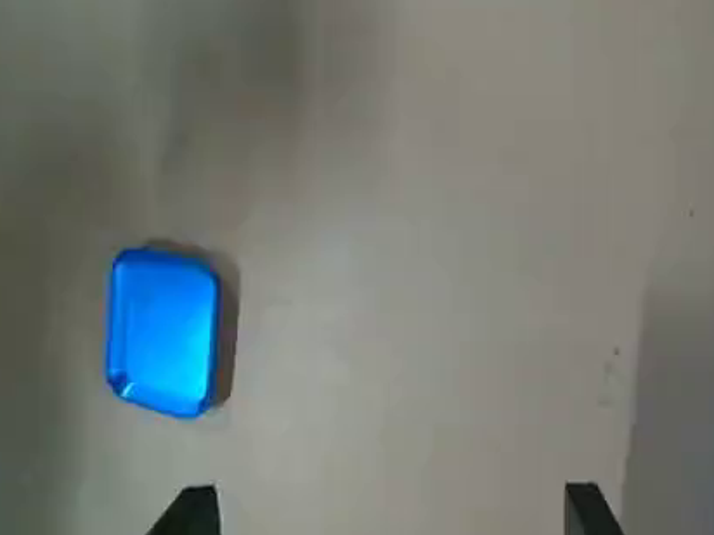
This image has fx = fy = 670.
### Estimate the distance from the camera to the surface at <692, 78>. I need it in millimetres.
312

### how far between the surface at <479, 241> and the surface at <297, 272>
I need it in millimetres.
121

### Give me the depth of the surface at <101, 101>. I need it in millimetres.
484

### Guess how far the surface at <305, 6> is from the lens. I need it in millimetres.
404

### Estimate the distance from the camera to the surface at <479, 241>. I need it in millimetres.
371

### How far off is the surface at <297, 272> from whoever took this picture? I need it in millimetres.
428

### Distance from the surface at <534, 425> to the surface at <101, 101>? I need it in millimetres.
362

